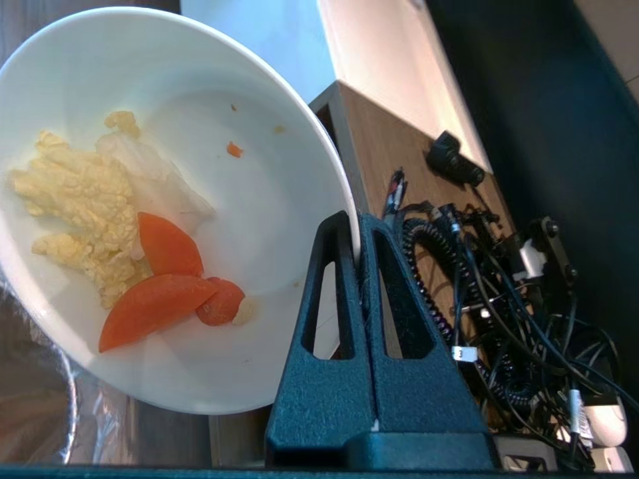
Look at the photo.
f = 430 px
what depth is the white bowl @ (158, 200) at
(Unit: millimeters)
162 millimetres
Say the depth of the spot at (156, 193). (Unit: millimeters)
161 millimetres
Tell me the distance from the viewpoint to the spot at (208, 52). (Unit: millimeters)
124 millimetres
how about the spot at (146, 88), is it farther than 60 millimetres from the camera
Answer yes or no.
Yes
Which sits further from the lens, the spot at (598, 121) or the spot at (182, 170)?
The spot at (598, 121)
